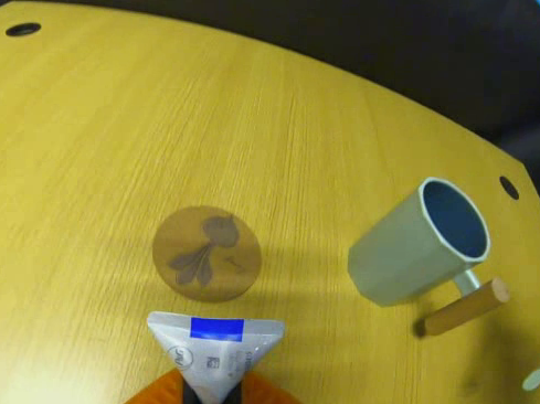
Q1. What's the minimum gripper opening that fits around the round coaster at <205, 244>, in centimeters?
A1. 7.9 centimeters, roughly.

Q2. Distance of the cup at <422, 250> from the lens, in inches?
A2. Roughly 7.6 inches.

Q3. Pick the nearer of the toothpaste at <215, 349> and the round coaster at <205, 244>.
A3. The toothpaste sits closer.

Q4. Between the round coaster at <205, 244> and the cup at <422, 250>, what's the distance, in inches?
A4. Looks like 6.0 inches.

